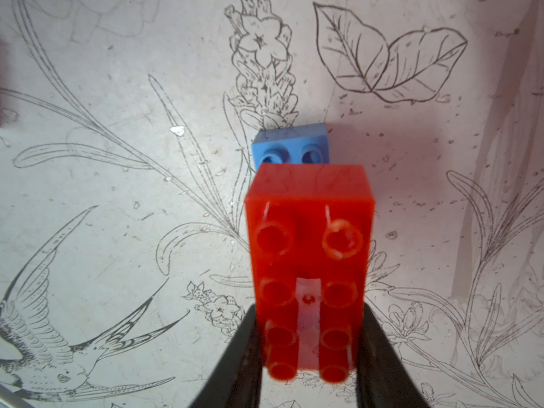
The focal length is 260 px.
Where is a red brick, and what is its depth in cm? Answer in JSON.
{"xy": [309, 231], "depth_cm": 6.6}
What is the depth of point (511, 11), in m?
0.108
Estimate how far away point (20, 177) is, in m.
0.130
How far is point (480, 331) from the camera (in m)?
0.175
